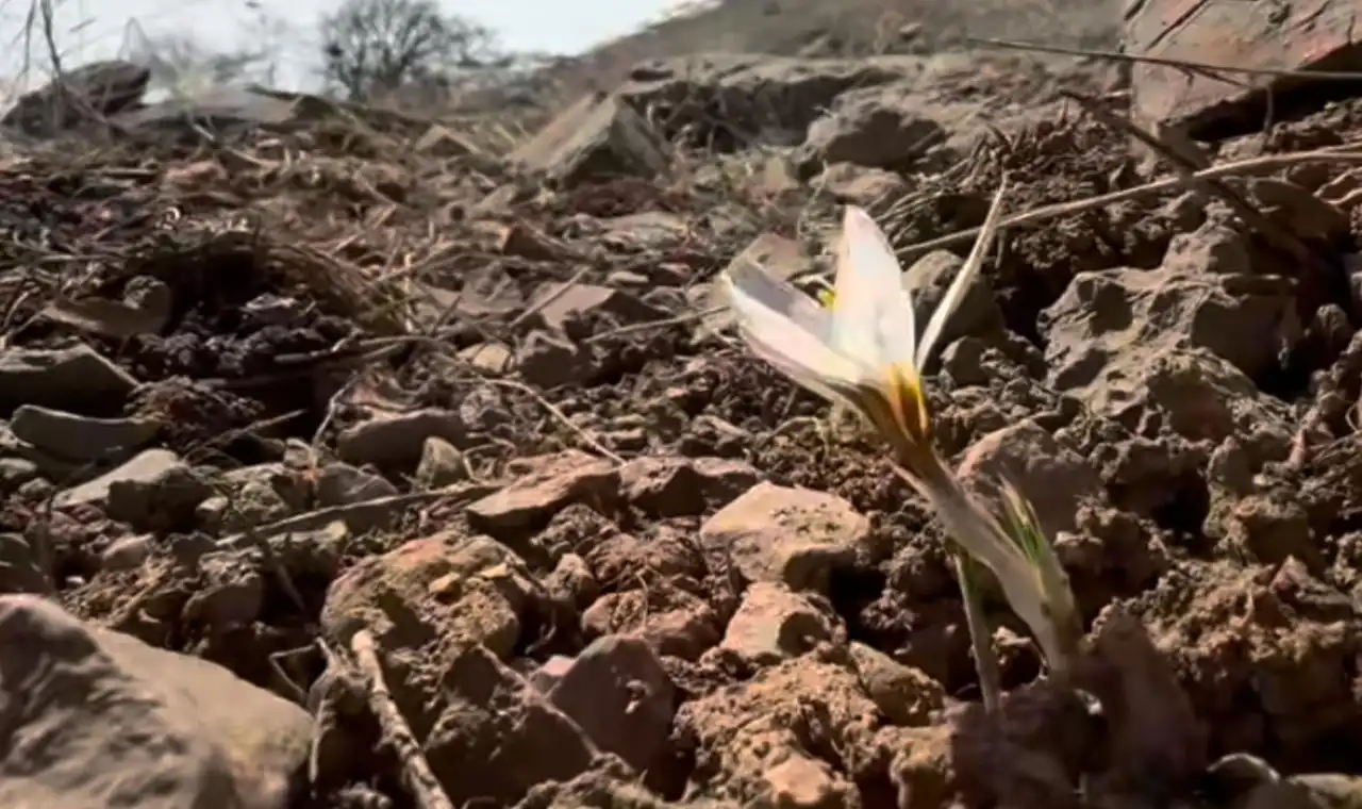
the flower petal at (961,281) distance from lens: 37.2 centimetres
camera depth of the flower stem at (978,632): 37.3 centimetres
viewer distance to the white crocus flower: 36.6 centimetres
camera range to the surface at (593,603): 44.3 centimetres
